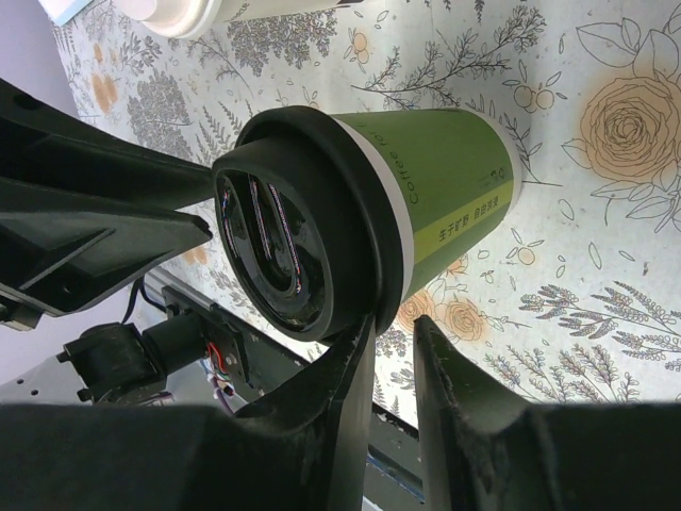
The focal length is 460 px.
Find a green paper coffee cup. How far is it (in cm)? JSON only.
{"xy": [362, 196], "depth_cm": 13.3}
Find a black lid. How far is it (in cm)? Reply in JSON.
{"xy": [308, 229], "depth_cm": 13.8}
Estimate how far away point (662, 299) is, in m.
0.196
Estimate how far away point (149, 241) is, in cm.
18.6
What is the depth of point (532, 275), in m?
0.236
